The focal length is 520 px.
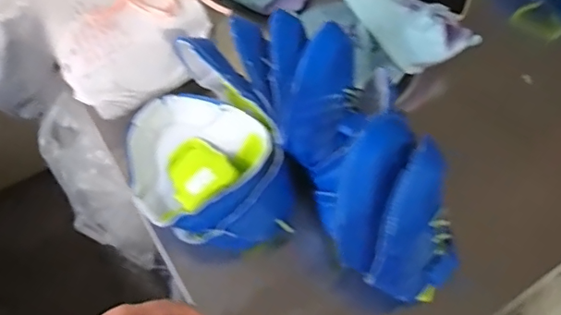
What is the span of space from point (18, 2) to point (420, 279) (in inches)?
22.48

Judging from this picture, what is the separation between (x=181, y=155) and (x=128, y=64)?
14.7cm

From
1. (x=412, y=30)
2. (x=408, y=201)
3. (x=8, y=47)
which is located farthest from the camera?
(x=412, y=30)

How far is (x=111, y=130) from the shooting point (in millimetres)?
711

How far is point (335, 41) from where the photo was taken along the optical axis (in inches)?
26.32

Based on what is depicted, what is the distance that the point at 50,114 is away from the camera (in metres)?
1.041

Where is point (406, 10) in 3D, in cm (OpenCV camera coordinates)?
(18.3, -21.7, 76.7)

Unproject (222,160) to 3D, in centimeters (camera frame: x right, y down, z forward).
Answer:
(-7.5, 0.3, 64.8)

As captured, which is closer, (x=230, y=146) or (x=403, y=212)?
(x=403, y=212)

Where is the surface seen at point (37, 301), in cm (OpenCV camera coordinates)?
(-62.9, 37.1, 130.5)

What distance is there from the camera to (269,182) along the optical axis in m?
0.627

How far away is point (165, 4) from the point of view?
0.712m

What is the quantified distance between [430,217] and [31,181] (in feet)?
4.049

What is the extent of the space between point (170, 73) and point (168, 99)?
0.051 meters

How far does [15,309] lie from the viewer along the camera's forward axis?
1244 millimetres

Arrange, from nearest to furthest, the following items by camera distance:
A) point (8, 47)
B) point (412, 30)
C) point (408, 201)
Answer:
1. point (408, 201)
2. point (8, 47)
3. point (412, 30)

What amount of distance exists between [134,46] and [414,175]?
398mm

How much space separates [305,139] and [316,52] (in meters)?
0.112

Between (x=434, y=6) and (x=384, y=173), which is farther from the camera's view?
(x=434, y=6)

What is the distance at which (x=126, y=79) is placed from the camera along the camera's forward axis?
70.2cm

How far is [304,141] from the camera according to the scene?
63.2cm

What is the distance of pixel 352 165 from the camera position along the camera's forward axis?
0.574 m

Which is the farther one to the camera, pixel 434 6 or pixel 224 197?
pixel 434 6
